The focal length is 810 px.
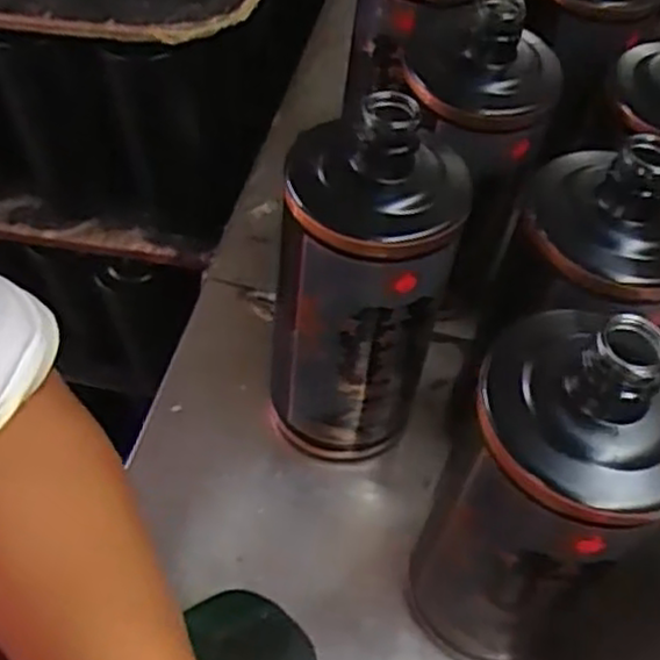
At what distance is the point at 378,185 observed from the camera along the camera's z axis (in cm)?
32.4

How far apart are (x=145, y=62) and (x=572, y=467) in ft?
1.403

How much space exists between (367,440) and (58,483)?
6.77 inches

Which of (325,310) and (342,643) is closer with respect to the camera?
(325,310)

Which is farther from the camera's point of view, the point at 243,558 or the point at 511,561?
the point at 243,558

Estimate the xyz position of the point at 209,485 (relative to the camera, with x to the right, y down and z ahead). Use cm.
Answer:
(-6.3, 8.1, 43.3)

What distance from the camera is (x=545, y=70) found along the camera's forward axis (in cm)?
40.1

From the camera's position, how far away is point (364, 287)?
0.336 meters

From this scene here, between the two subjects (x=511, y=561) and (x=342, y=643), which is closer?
(x=511, y=561)

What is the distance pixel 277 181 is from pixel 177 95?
0.099 metres

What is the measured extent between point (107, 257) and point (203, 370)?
10.14 inches

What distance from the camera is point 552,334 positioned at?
294 mm

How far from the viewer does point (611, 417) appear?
261 millimetres

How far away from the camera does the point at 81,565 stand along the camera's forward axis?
0.900ft

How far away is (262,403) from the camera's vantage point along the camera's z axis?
464 millimetres

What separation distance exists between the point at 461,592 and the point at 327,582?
83mm

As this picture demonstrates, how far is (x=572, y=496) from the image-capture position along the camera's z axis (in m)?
0.254

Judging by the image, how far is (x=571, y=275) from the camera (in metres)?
0.322

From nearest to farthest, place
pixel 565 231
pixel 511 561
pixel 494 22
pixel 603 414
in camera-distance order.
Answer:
pixel 603 414
pixel 511 561
pixel 565 231
pixel 494 22

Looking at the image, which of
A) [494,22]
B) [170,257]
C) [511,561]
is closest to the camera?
[511,561]

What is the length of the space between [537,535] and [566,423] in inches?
1.62

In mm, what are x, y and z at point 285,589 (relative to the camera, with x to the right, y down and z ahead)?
(-21, 124, 400)

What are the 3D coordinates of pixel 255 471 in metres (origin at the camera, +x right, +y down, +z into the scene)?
(-0.040, 0.075, 0.439)
